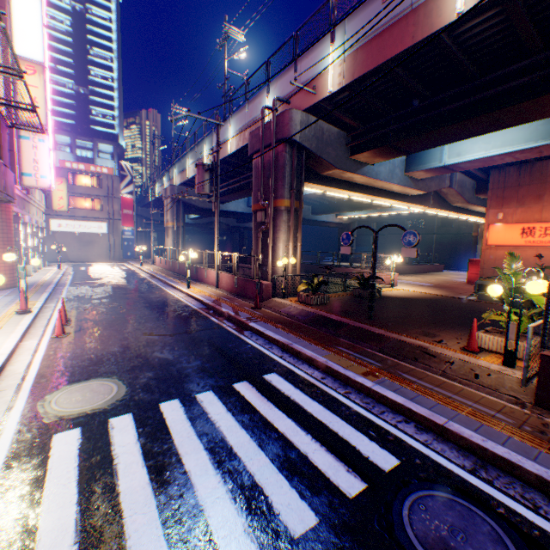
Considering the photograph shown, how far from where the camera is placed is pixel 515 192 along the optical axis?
64.5 ft

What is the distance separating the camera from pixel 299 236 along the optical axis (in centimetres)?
1440

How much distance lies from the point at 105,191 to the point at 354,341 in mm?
41330

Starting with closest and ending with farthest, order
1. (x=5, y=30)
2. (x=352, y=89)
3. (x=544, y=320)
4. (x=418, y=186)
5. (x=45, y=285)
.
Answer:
(x=544, y=320)
(x=5, y=30)
(x=352, y=89)
(x=45, y=285)
(x=418, y=186)

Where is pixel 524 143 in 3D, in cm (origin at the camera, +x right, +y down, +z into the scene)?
(1216, -642, 1339)

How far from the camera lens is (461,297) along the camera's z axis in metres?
15.5

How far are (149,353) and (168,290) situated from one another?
415 inches

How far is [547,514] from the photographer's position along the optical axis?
124 inches

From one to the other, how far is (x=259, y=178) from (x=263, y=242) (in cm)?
348

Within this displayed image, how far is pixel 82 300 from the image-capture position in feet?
44.4

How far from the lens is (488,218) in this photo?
68.9ft

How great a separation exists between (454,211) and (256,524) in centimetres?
2997

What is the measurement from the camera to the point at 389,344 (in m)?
7.62

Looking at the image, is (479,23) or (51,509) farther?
(479,23)

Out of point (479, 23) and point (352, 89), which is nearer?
point (479, 23)

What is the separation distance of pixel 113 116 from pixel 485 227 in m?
72.0

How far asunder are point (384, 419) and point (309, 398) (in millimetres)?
1377

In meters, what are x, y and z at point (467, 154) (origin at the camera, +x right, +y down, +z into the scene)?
(10.77, -6.77, 15.41)

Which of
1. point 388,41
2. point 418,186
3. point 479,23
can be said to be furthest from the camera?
point 418,186

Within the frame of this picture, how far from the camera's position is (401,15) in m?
9.13

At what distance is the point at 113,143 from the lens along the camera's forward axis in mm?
60938

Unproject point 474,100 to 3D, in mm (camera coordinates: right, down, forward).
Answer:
(7379, -6459, 10156)

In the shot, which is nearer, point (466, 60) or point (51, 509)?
point (51, 509)
